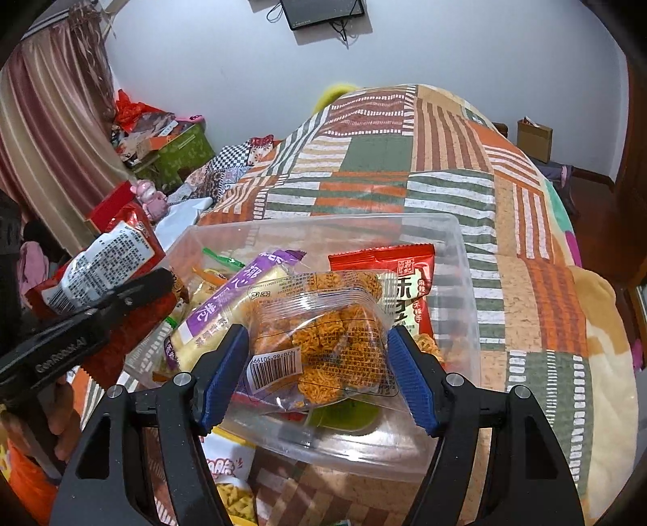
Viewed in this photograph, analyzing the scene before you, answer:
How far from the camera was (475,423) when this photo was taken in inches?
1.92

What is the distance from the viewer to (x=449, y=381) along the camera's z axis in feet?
0.225

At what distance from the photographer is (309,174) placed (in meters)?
0.380

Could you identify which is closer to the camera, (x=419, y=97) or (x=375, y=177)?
(x=375, y=177)

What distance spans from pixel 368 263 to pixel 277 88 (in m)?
1.512

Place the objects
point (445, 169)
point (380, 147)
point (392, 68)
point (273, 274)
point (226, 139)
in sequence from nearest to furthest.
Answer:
point (273, 274)
point (445, 169)
point (380, 147)
point (392, 68)
point (226, 139)

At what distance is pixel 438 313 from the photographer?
0.184m

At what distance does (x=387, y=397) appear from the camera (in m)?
0.099

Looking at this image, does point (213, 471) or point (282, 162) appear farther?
point (282, 162)

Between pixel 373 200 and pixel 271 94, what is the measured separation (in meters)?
1.403

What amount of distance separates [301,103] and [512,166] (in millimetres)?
1357

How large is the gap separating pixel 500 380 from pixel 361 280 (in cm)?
13.0

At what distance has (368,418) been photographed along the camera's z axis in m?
0.128

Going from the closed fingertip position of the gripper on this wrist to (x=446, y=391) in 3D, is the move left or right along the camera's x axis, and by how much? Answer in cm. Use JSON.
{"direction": "right", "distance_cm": 4.1}

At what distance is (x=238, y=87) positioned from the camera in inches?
48.20

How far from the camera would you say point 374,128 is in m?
0.394

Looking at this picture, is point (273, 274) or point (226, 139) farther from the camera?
point (226, 139)

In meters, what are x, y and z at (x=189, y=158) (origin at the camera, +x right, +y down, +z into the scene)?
(-0.833, -0.728, 1.378)

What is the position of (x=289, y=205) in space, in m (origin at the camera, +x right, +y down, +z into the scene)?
(-0.038, -0.090, 0.348)

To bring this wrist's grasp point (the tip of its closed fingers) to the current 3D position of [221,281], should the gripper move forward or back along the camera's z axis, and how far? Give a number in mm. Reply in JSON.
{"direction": "forward", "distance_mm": 51}

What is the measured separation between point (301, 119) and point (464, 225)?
1.432 metres

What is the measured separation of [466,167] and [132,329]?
1.351 ft

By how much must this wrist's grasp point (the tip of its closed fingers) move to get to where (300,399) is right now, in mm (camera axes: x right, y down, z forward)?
(-8, 21, -31)

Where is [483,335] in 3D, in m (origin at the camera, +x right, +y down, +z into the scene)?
(0.128, 0.051, 0.155)

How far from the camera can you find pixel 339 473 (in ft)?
0.390

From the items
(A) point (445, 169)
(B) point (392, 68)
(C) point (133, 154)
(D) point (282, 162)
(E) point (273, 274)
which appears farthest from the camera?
(C) point (133, 154)

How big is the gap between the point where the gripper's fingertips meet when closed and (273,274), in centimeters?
5.2
